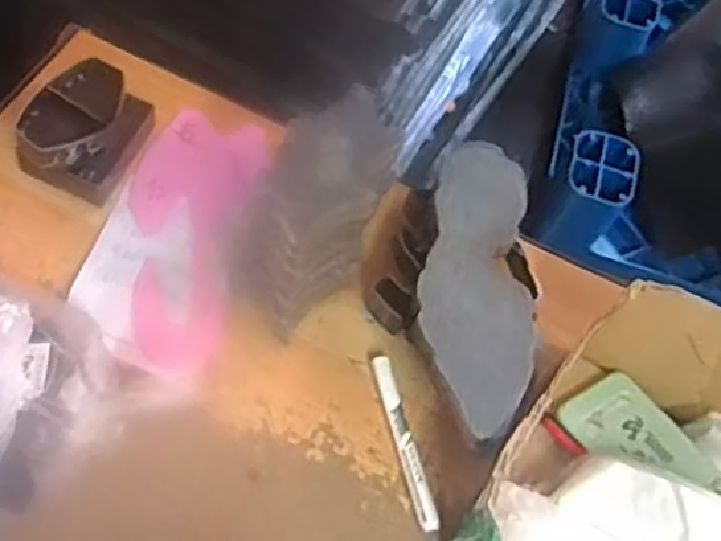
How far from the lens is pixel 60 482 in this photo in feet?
2.146

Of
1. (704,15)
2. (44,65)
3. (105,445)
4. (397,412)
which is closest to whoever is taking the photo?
(105,445)

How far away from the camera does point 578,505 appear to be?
70.6cm

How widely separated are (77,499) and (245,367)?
17.6 centimetres

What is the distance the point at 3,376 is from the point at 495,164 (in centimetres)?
48.1

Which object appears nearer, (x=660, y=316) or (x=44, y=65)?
(x=660, y=316)

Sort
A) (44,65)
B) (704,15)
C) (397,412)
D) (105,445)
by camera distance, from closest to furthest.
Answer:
(105,445), (397,412), (44,65), (704,15)

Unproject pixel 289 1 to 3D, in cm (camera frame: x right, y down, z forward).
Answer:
(-10.8, -40.6, 127.3)

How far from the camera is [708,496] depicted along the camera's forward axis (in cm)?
71.6

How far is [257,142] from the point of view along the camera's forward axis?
0.870m

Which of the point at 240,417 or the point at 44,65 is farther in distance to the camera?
the point at 44,65

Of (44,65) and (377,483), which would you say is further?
(44,65)

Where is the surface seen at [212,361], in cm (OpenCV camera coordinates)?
(-12.9, 7.9, 73.8)

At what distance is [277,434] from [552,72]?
3.156ft

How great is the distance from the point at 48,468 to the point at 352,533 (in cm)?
24.9

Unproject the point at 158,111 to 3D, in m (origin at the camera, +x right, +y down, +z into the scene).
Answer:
(-0.213, -0.167, 0.872)

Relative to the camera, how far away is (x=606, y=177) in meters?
1.208

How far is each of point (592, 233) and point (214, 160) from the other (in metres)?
0.615

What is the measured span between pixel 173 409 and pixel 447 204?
11.72 inches

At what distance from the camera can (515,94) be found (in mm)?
1468

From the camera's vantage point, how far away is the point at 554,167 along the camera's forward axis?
1352 millimetres

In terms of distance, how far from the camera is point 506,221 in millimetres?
808

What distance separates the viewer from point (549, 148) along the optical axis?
1.393 m
